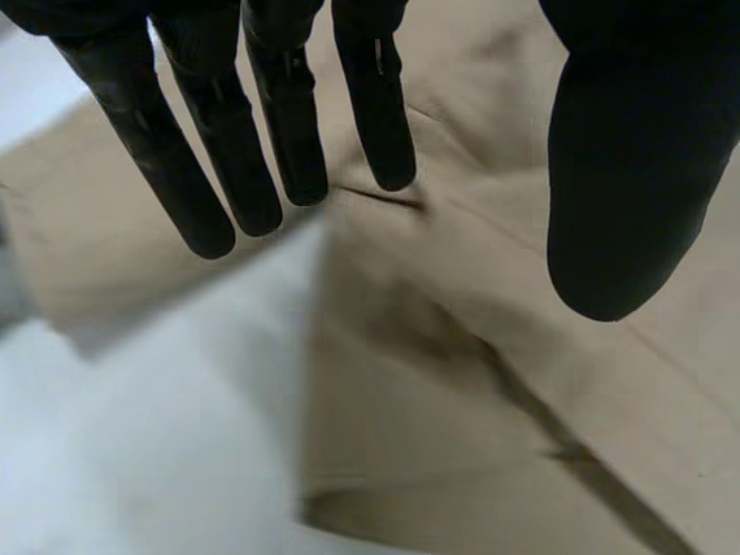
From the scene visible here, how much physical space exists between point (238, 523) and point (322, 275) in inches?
4.18

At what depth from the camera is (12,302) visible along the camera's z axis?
0.854ft

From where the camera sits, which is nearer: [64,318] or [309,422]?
[309,422]

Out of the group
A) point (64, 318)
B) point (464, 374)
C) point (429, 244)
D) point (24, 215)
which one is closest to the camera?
point (464, 374)

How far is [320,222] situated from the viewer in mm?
249

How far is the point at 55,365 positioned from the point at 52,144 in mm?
203

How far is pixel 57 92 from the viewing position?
0.434 metres

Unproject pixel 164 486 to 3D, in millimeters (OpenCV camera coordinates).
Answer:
(-81, 82, 196)

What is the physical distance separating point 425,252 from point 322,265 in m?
0.048

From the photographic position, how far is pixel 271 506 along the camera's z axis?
0.181 meters

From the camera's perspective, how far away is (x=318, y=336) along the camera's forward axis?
0.699 ft

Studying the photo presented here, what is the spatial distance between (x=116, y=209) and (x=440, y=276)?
0.688 feet

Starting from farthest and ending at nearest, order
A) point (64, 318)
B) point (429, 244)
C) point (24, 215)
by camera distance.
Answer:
1. point (24, 215)
2. point (64, 318)
3. point (429, 244)

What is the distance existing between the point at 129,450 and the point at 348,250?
0.126m

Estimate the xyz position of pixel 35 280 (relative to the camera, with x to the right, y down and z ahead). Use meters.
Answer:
(-0.181, 0.002, 0.273)

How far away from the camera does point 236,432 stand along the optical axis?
0.200 metres

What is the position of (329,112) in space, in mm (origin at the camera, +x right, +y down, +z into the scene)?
(-23, -93, 289)

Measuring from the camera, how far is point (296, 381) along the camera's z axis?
205mm

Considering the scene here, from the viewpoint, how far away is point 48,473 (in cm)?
21.3

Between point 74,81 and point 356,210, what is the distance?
341mm

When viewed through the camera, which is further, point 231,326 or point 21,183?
point 21,183

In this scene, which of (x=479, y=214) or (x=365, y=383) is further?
(x=479, y=214)

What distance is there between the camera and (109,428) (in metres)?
0.217
